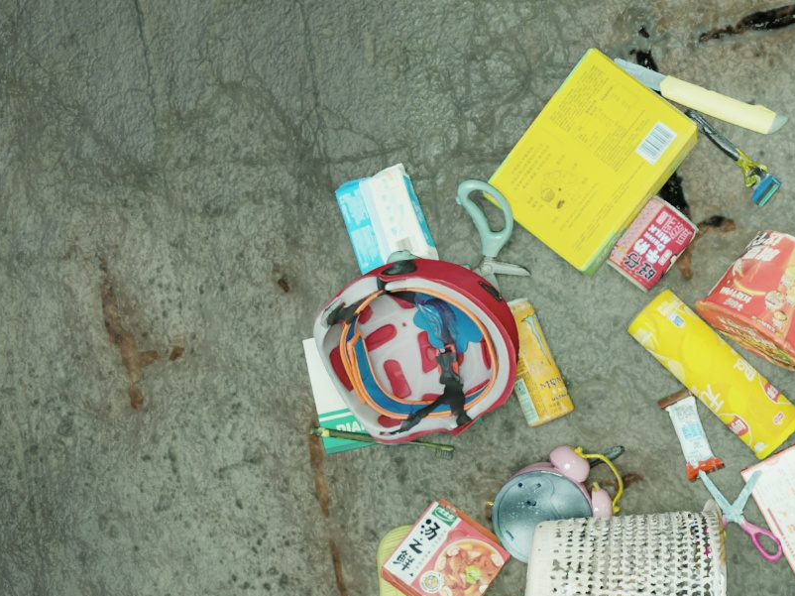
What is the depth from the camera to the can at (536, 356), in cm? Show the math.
Edge pixels: (507, 302), (554, 419)
Physical size across the line of sight ≈ 15.0 cm
Size in pixels = √((554 − 507)² + (419 − 302)²) = 126 px
Focal length ≈ 910 px
Depth = focal length × physical size ÷ size in pixels = 910 × 15.0 ÷ 126 = 108.3 cm
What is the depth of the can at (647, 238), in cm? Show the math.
Edge pixels: (678, 210), (625, 278)
Physical size across the line of sight ≈ 9.8 cm
Size in pixels = √((678 − 625)² + (278 − 210)²) = 86 px
Depth = focal length × physical size ÷ size in pixels = 910 × 9.8 ÷ 86 = 103.7 cm
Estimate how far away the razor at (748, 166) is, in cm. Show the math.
Edge pixels: (685, 112), (773, 194)
Physical size across the line of sight ≈ 13.9 cm
Size in pixels = √((773 − 685)² + (194 − 112)²) = 120 px
Depth = focal length × physical size ÷ size in pixels = 910 × 13.9 ÷ 120 = 105.4 cm
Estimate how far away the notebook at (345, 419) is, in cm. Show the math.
Edge pixels: (303, 340), (453, 456)
Physical size across the line of sight ≈ 23.6 cm
Size in pixels = √((453 − 303)² + (456 − 340)²) = 190 px
Depth = focal length × physical size ÷ size in pixels = 910 × 23.6 ÷ 190 = 113.0 cm
